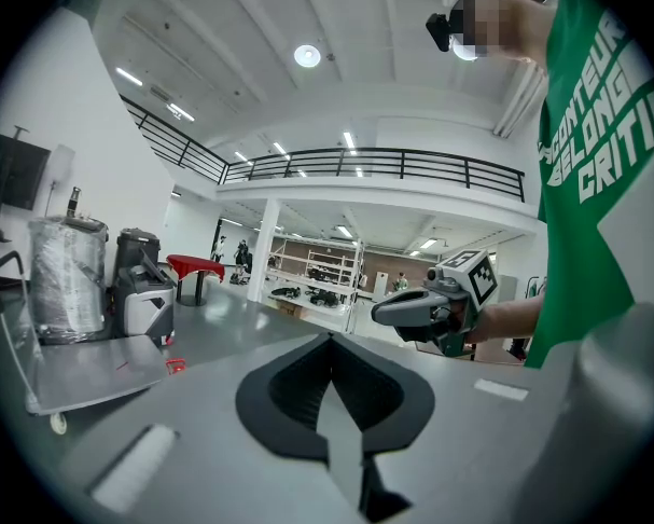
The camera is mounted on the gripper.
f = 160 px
Input: which one is more distant the spot at column 211, row 147 or the spot at column 253, row 281
Output: spot at column 211, row 147
Input: Camera-to-spot at column 214, row 166 range? Answer in m. Just the number.
Output: 4.15
Input: Tell me the distance between the camera and the spot at column 235, row 210. Answer in m. Just the number.
Output: 5.90
